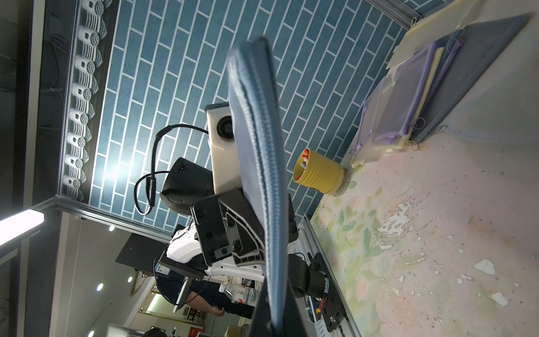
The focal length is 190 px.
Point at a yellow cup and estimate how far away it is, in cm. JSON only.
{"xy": [324, 176], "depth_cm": 59.0}
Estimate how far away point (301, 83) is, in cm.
64.7
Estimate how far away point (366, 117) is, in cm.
59.5
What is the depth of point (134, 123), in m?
0.642
